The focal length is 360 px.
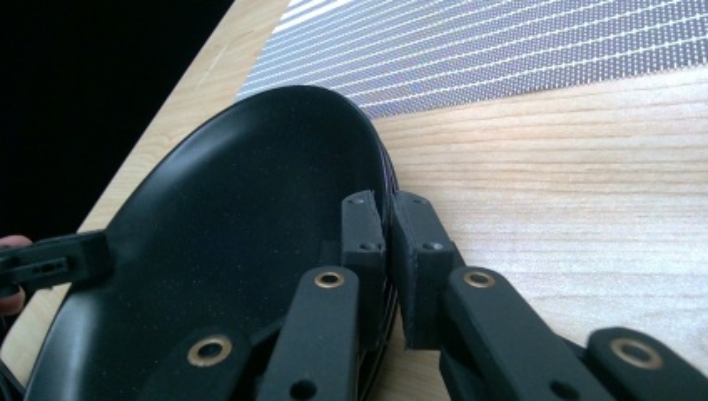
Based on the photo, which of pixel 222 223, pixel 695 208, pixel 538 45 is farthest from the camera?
pixel 222 223

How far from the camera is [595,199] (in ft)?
0.423

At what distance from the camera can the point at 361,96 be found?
0.239 meters

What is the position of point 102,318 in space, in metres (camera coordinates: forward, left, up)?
(0.203, 0.141, -0.067)

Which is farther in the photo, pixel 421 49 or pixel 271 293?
pixel 421 49

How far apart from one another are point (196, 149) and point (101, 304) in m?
0.106

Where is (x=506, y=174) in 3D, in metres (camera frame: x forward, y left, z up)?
(0.153, -0.065, 0.011)

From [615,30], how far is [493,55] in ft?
0.175

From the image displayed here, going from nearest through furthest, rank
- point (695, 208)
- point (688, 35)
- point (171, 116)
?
point (695, 208) → point (688, 35) → point (171, 116)

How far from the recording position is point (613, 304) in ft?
0.362

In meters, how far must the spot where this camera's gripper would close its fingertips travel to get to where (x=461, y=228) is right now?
0.053

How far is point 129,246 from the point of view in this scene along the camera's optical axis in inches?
8.84

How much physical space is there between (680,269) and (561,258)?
0.100ft

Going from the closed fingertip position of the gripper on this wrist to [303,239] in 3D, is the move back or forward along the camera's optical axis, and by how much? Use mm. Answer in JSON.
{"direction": "forward", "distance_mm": 69}

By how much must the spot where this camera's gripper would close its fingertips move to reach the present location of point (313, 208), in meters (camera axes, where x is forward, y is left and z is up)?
(0.071, 0.029, 0.003)

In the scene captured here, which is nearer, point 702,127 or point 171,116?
point 702,127

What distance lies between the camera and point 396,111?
213 mm

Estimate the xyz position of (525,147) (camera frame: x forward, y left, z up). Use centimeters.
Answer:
(15.5, -7.4, 2.2)

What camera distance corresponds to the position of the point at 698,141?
12.1 cm

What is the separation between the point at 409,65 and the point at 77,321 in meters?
0.245

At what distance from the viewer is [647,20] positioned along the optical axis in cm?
15.5

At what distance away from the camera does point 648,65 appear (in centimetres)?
14.4

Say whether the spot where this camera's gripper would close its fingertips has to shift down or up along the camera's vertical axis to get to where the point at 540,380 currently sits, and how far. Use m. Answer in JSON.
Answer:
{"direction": "down", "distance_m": 0.017}

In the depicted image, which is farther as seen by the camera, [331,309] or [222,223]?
[222,223]

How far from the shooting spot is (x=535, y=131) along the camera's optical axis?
15.7cm

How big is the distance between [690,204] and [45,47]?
1.062 meters

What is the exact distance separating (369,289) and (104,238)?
7.91 inches
